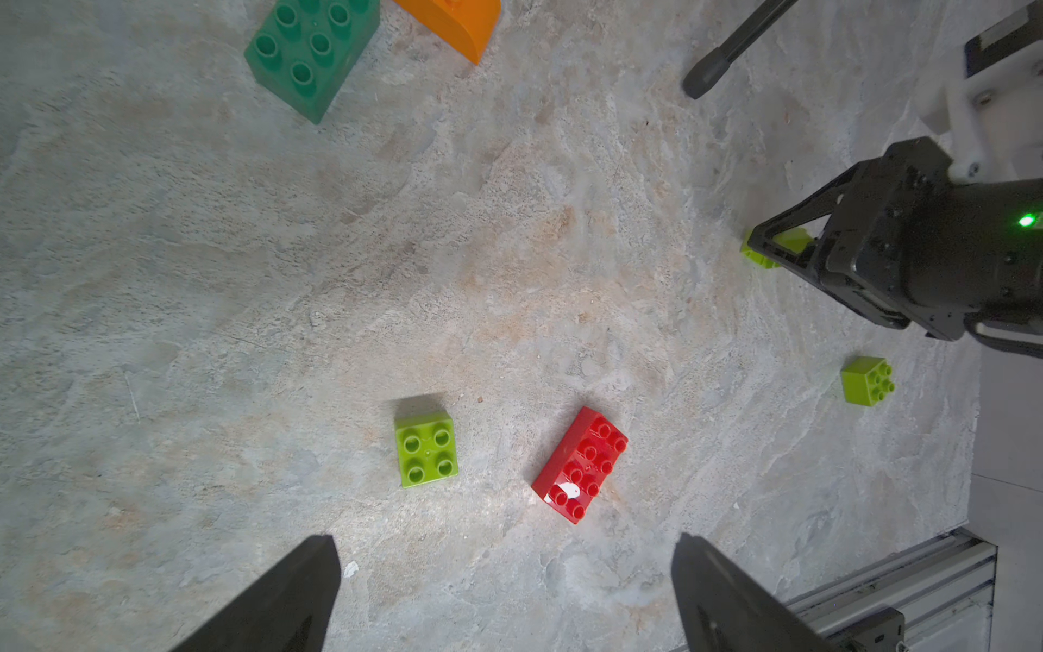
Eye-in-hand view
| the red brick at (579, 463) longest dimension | 0.060 m. |
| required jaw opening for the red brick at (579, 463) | 0.036 m. |
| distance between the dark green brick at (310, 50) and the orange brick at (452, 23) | 0.072 m. |
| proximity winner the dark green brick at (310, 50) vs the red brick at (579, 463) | The dark green brick. |
